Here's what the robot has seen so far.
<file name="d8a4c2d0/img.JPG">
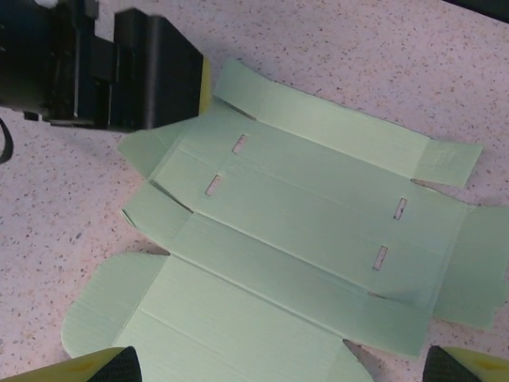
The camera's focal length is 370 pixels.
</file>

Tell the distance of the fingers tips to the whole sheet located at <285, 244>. From the end effector fingertips to the whole sheet located at <285, 244> it is 189 mm.
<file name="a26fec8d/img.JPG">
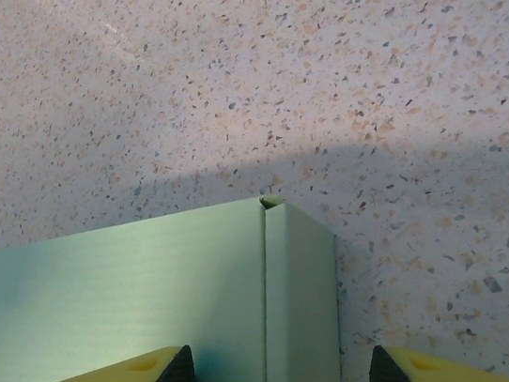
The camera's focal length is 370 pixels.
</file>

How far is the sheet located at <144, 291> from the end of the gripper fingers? Straight-line range from the fingertips to the sheet located at <144, 291>: 46 mm.
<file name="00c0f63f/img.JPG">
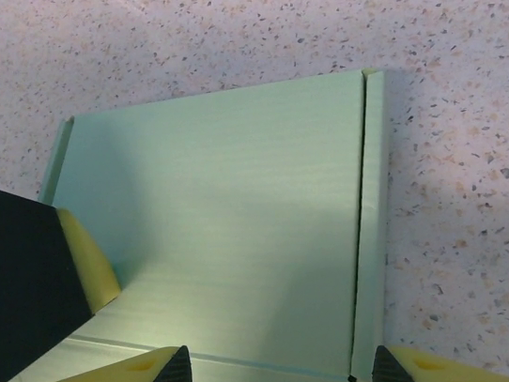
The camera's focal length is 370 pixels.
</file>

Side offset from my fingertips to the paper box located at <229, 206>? Centering the tool tip on the paper box located at <229, 206> calls for a sideways translation of 19 mm left.
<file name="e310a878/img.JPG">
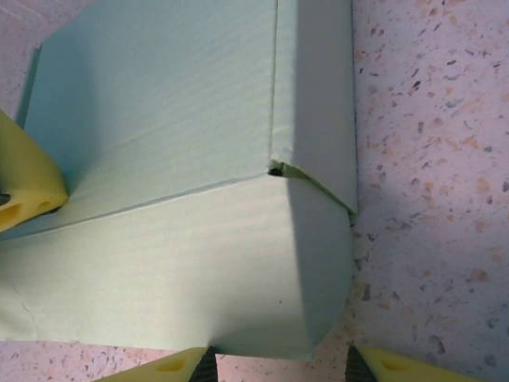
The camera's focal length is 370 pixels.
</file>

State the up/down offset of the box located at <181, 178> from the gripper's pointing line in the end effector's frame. In the tool frame, the box located at <181, 178>'s up/down displacement from the approach line is 41 mm up.
